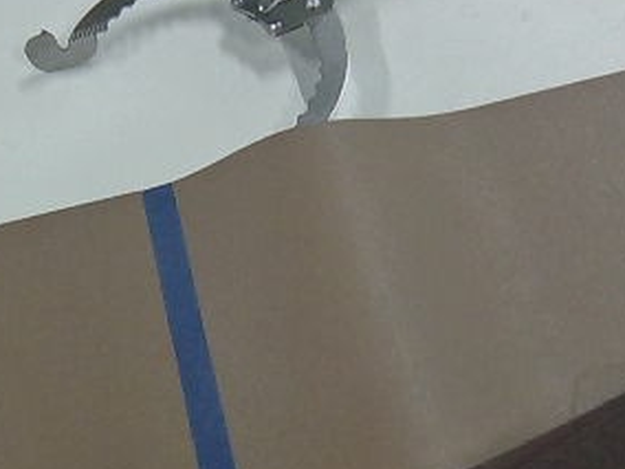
In this image, the depth of pixel (84, 269) is roughly 31 cm.
The estimated depth of pixel (20, 450) from the camera is 28 cm.
Seen from the camera, pixel (351, 102) lies at a depth of 48 cm.
Relative to the camera, pixel (115, 14) sits at a depth of 50 cm.
The camera depth at pixel (419, 64) is 49 cm.
